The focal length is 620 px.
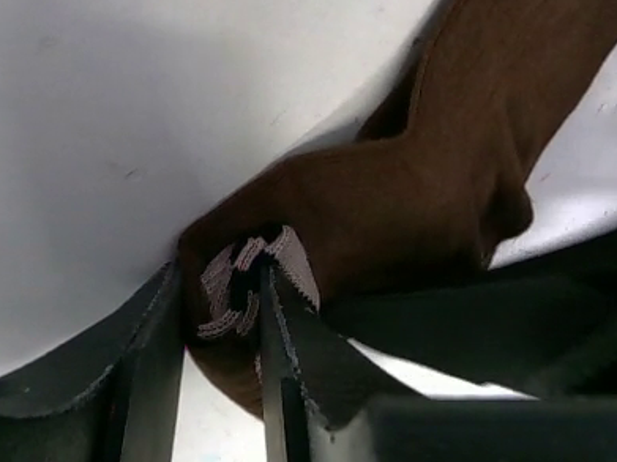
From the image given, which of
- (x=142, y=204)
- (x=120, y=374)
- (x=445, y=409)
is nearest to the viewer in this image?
(x=445, y=409)

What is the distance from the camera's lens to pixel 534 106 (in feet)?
0.610

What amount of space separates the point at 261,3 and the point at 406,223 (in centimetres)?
8.0

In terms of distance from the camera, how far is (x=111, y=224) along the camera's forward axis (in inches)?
5.07

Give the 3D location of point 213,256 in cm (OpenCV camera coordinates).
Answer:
(-2.3, 0.6, 14.9)

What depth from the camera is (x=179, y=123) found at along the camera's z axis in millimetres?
123

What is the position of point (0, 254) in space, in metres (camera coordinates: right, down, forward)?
(-0.061, 0.005, 0.117)

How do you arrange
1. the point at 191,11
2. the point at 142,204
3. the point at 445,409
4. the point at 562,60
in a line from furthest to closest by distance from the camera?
the point at 562,60
the point at 142,204
the point at 191,11
the point at 445,409

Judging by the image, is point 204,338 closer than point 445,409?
No

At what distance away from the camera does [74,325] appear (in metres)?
0.140

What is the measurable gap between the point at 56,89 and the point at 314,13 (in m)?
0.055

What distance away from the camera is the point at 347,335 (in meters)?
0.192

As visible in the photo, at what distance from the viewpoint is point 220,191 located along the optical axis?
0.142 meters

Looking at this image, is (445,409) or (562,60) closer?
(445,409)

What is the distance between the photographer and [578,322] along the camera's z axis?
0.175 metres

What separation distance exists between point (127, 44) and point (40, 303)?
6.1 centimetres

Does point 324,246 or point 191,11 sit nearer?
point 191,11

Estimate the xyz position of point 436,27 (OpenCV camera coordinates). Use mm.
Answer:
(30, -49, 150)

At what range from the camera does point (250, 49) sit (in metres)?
0.123

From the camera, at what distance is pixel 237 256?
14.9 cm

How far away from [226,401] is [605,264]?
0.382ft

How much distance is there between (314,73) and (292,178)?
1.04 inches

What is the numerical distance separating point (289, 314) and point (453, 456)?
0.249 feet
